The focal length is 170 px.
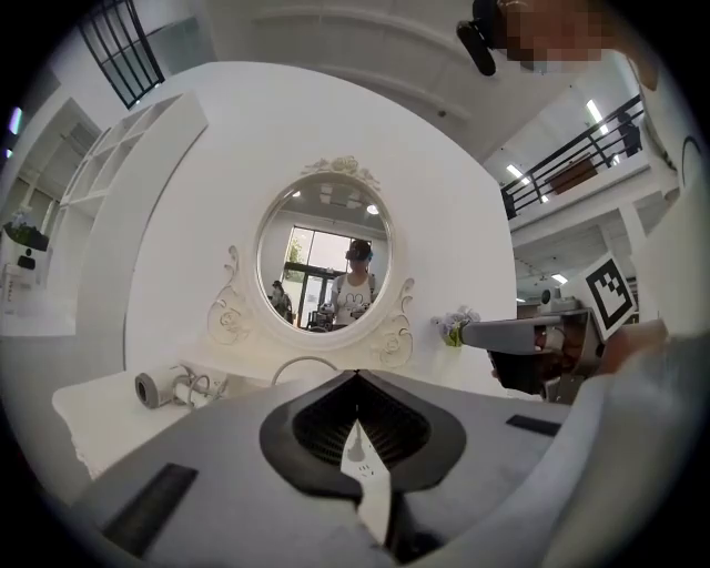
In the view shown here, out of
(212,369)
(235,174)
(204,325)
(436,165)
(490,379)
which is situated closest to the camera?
(212,369)

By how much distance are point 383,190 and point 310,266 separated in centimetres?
41.3

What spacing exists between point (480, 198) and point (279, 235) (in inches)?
42.78

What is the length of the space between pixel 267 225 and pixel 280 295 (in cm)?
24.7

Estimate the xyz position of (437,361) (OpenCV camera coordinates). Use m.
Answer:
(0.307, 0.294, 0.558)

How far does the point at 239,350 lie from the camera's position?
16.71 inches

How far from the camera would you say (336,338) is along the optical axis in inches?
18.84

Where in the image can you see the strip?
(358, 456)

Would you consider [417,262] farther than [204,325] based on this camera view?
Yes

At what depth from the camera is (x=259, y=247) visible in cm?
49.8

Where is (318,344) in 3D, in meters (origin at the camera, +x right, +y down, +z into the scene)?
(-0.109, 0.180, 0.467)

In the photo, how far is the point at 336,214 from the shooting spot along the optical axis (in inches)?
23.46

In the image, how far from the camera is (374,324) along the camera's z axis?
50.9cm

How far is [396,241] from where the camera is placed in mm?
575

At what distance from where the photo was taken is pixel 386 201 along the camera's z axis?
0.59 m

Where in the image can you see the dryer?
[149, 388]

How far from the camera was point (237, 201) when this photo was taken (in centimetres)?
49.9

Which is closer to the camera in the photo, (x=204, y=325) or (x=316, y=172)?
(x=204, y=325)

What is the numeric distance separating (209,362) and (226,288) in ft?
0.79
